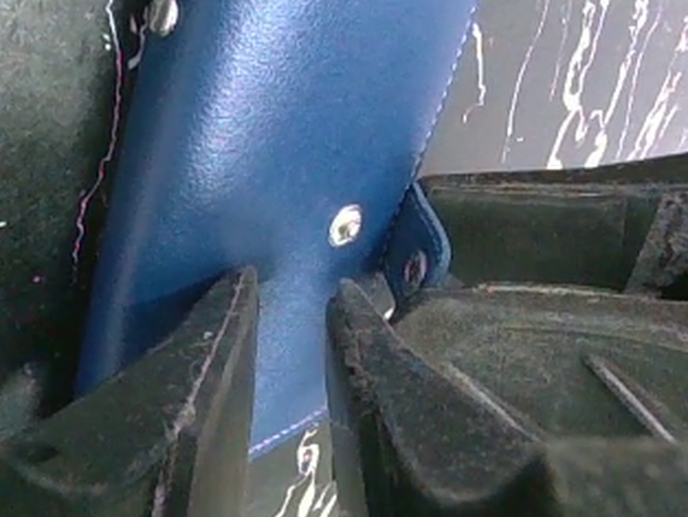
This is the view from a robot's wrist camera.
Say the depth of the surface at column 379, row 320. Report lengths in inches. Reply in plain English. The z-distance from the camera to the surface at column 379, row 320 is 4.8 in.
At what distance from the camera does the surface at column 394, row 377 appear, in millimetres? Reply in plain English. The range from the camera to the surface at column 394, row 377 is 100 mm.
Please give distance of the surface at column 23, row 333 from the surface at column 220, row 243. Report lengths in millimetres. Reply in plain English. The distance of the surface at column 23, row 333 from the surface at column 220, row 243 is about 34 mm.
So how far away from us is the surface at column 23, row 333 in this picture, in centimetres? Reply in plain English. Measured from the camera, the surface at column 23, row 333 is 13.3 cm away.
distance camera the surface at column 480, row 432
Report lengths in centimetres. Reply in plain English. Seen from the camera, the surface at column 480, row 432 lies at a depth of 8.4 cm.
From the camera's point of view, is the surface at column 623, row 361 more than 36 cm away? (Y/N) N
